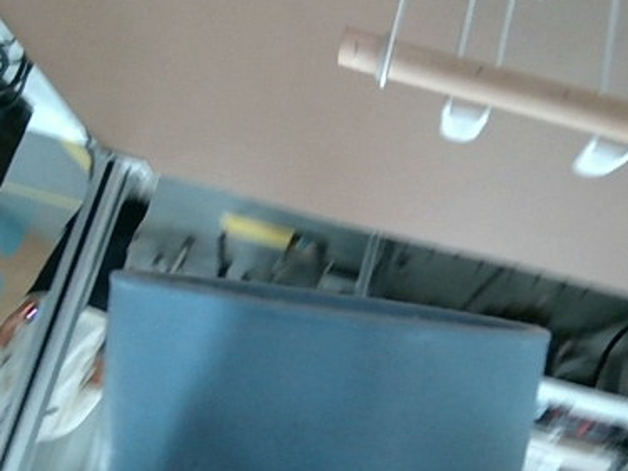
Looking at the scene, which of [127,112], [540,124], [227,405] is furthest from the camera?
[127,112]

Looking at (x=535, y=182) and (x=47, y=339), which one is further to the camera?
(x=47, y=339)

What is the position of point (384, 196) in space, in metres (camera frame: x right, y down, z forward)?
(0.090, -0.048, 0.817)

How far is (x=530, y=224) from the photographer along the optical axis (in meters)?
0.775

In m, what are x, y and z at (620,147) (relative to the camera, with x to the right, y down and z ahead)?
(0.139, -0.040, 0.289)

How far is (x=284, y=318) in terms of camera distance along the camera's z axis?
8.4 centimetres

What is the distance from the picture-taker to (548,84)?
234mm

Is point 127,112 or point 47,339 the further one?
point 47,339

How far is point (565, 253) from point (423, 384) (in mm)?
798

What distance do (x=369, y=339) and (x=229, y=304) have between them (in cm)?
1.9

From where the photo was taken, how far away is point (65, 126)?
92.8 cm

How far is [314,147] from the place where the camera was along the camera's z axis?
74.5 cm

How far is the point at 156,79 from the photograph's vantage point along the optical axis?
0.698 meters

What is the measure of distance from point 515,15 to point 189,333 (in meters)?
0.433

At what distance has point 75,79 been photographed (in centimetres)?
75.5

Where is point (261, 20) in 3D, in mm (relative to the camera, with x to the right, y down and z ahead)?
(-42, -174, 550)

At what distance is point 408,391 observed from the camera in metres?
0.086

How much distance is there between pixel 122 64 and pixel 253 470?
2.176 ft

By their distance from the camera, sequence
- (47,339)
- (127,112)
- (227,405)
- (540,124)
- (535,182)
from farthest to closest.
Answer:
(47,339), (127,112), (535,182), (540,124), (227,405)

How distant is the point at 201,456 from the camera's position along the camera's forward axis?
0.283ft

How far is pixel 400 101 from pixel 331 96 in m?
0.068

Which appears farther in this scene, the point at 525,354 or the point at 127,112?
the point at 127,112

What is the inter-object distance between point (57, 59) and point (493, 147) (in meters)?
0.466
